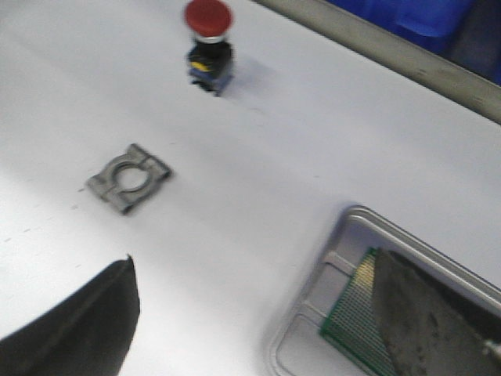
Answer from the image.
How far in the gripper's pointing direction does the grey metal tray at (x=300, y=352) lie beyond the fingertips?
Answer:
around 4.3 in
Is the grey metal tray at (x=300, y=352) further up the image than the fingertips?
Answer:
no
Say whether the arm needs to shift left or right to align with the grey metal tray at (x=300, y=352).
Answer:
right
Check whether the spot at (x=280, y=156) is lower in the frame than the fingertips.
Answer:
no
